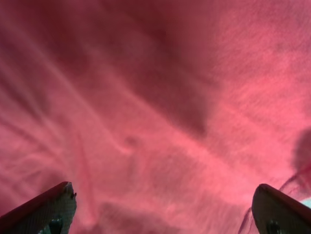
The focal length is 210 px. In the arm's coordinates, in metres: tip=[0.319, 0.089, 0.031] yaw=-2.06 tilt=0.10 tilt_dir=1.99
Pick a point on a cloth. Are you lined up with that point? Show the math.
Cloth: pixel (166, 111)
Spot straight below the gripper: (168, 138)
Error right in the image ≈ -0.001 m
Error up in the image ≈ 0.020 m
Image right, in the arm's axes = (cos(yaw), sin(yaw)) = (cos(-2.06), sin(-2.06)) = (-0.470, -0.883)
Image up, in the arm's axes = (-sin(yaw), cos(yaw)) = (0.883, -0.470)
Move = error right · image right + error up · image up = -0.001 · (-0.470, -0.883) + 0.020 · (0.883, -0.470) = (0.018, -0.009) m
New position = tip + move = (0.319, 0.089) + (0.018, -0.009) = (0.337, 0.080) m
Length of the move = √(0.018² + (-0.009)²) = 0.02012 m
Lined up (within 0.02 m)? 0.02012 ≥ 0.02, so no
